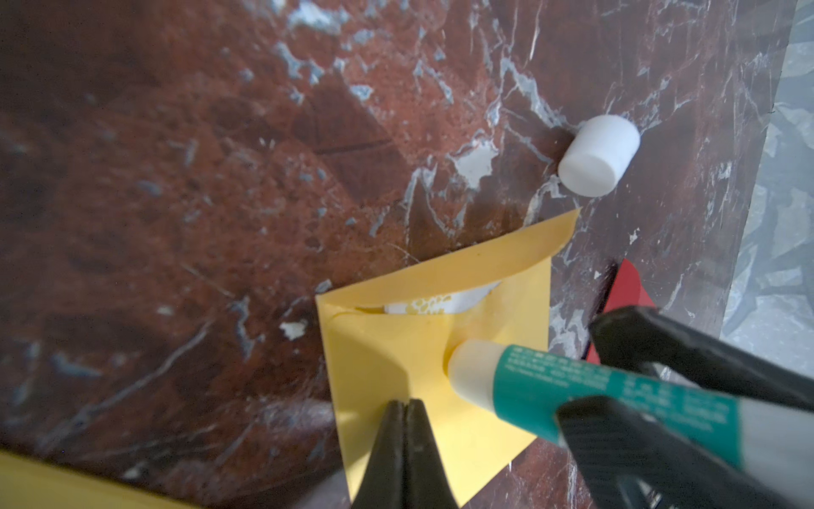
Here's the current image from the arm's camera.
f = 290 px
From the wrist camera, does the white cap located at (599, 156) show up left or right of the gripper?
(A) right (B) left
A
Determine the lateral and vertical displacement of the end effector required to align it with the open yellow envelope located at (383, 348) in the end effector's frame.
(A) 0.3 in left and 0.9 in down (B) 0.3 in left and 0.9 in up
B
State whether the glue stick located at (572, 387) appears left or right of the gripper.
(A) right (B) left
A
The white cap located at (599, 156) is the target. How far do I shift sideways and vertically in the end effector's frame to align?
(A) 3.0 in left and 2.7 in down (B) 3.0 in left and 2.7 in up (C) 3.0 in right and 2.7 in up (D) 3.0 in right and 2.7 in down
C
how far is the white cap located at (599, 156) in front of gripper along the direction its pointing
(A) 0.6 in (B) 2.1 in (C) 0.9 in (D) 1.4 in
B
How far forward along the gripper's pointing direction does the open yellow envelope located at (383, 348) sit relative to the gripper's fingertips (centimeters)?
0.6 cm
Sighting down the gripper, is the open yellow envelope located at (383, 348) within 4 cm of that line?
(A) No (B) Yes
B
